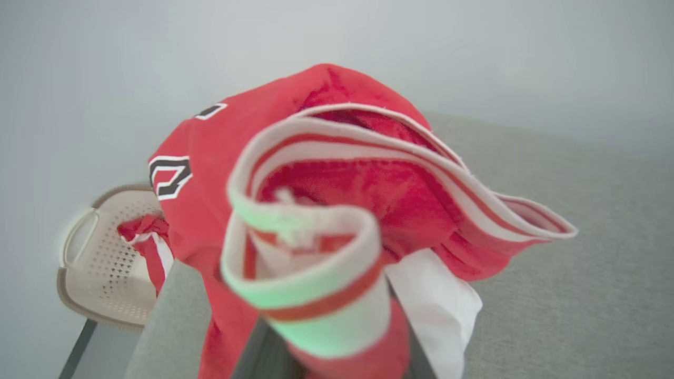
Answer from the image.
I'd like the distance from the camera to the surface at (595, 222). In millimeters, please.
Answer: around 241 millimetres
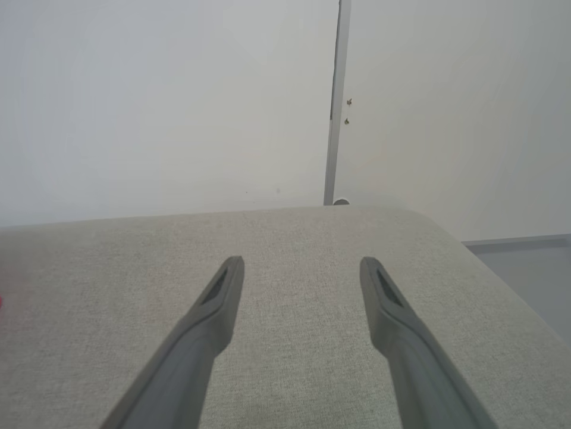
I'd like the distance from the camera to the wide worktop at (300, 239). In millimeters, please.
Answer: around 361 millimetres
